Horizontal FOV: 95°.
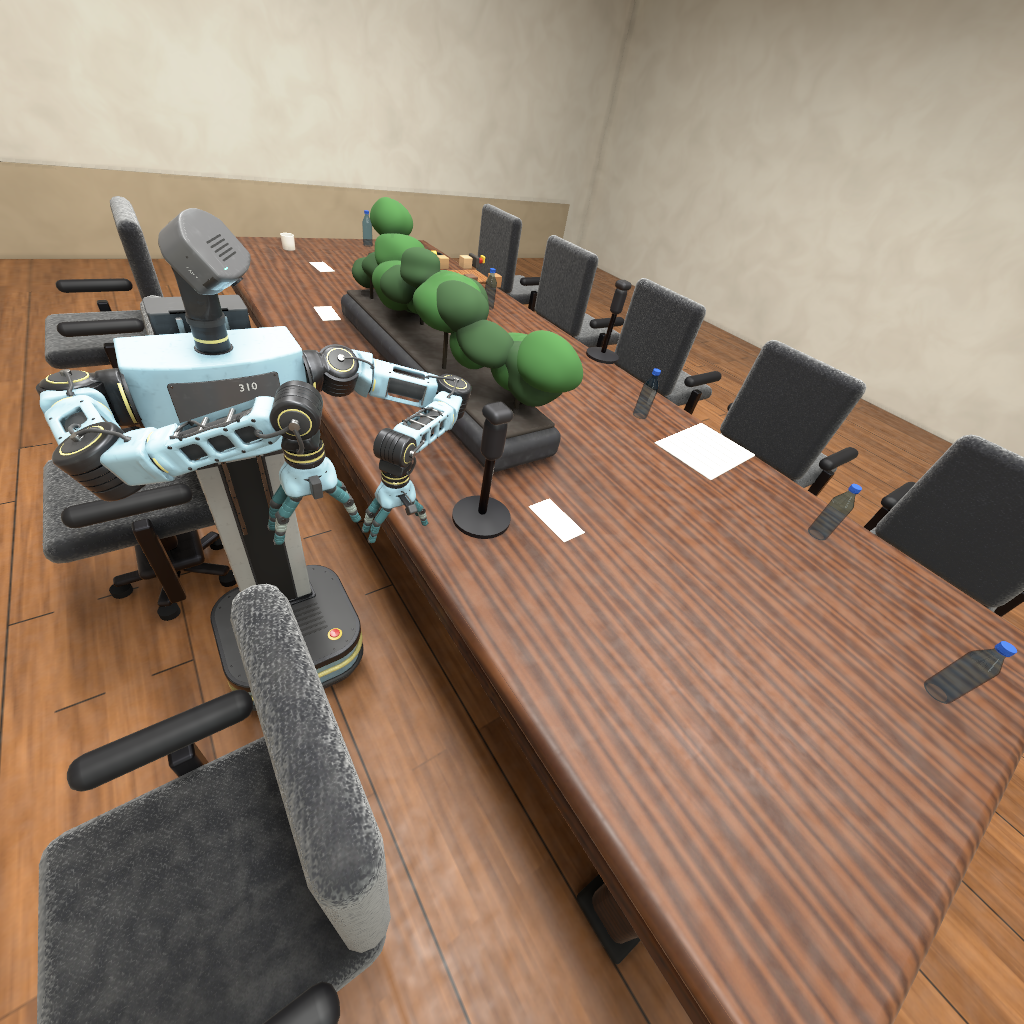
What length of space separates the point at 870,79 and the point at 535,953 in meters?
6.473

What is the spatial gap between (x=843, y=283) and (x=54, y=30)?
6901 mm

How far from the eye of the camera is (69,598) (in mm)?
1819

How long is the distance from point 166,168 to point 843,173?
20.512 feet

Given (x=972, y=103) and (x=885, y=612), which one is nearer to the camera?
(x=885, y=612)

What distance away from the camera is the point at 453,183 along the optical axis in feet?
18.468

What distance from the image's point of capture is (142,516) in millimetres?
1524

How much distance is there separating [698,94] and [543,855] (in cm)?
716.3

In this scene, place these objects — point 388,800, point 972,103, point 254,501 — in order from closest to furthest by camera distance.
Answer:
point 254,501, point 388,800, point 972,103

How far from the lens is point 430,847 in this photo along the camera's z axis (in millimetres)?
1414

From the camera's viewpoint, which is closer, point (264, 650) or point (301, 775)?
point (301, 775)

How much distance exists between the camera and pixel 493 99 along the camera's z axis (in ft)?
17.416

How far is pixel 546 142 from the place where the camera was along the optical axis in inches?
234.05

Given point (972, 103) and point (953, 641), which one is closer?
point (953, 641)

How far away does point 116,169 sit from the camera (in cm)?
403.1

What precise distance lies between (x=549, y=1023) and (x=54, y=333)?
3368 mm

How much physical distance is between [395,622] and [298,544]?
2.000 feet

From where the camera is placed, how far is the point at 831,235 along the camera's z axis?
4.577 meters

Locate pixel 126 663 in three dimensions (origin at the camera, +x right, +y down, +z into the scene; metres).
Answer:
(-1.389, 0.546, 1.672)

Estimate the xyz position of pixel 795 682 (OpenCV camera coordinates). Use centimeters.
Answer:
(71.4, 43.0, 116.9)

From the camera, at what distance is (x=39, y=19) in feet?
11.052

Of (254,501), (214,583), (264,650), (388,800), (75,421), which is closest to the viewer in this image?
(264,650)

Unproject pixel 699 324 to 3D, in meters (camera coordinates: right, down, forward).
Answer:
(1.019, -1.019, 2.520)
